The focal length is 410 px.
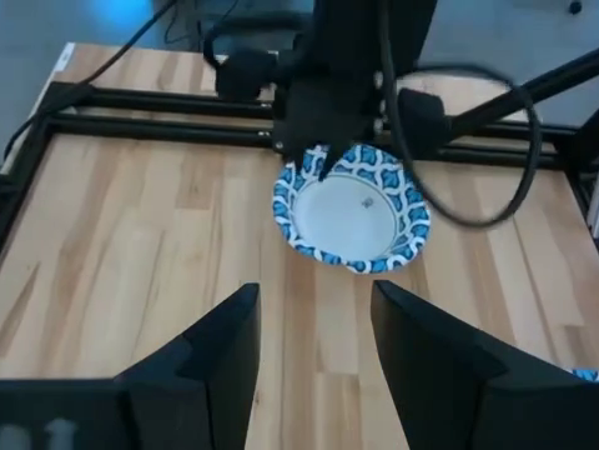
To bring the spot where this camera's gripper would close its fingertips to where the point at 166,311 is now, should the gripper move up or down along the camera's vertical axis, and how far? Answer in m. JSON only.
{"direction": "down", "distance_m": 0.073}

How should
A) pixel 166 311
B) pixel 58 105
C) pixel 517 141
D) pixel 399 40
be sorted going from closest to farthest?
pixel 399 40 → pixel 166 311 → pixel 58 105 → pixel 517 141

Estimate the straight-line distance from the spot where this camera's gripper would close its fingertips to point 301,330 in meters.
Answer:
0.34

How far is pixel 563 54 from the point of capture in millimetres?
2245

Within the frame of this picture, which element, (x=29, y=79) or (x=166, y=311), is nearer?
(x=166, y=311)

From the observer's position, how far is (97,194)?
0.50 metres

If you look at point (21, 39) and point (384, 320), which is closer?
point (384, 320)

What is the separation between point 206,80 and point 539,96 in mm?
452

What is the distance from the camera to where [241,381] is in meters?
0.08

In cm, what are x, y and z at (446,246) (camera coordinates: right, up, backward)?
(18.1, -2.7, -51.0)

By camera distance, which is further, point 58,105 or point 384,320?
point 58,105

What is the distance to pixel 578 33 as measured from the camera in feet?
7.79

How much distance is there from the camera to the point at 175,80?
61.4 centimetres

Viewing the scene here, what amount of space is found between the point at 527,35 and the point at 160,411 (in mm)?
2816

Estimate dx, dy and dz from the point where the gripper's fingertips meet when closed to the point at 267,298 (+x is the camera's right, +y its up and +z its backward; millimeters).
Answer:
(-40, -61, -338)

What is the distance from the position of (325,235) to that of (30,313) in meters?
0.34

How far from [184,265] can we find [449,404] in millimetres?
421

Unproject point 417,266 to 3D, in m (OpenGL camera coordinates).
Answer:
(0.140, -0.050, -0.491)

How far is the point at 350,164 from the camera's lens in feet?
1.76

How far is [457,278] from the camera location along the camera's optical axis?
489 millimetres

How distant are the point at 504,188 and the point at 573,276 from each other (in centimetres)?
14.1

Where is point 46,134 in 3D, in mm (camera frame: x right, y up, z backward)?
(-342, 122, -526)

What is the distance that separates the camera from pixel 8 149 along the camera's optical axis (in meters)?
0.51

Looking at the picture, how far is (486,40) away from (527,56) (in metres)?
0.23

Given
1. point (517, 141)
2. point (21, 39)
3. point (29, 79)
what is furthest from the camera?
point (21, 39)

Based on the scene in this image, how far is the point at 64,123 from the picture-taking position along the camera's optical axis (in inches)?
21.10

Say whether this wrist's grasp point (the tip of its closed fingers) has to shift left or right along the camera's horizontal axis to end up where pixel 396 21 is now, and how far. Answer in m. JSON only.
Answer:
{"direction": "right", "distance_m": 0.046}
